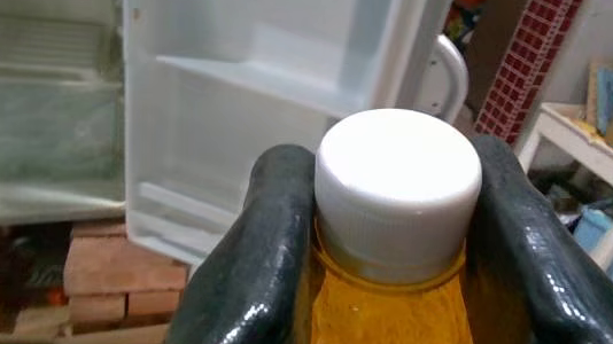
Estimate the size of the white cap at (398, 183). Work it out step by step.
True size ≈ 3.2 cm
Edge pixels: (398, 109), (398, 283)
Size in pixels = 283 − 109 = 174 px
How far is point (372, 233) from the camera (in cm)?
7.3
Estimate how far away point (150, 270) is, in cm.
86.8
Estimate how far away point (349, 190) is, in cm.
7.2
